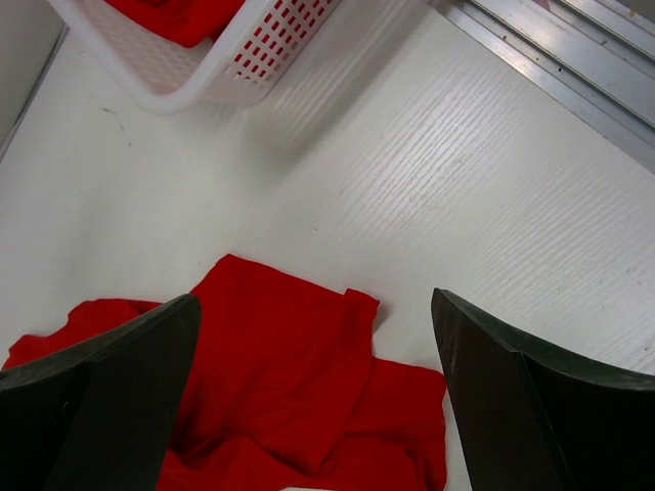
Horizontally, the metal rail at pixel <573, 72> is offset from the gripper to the right.
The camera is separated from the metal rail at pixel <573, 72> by 9.9 in.
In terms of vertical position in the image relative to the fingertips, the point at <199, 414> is further down.
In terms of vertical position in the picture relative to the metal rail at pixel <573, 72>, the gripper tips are further down.
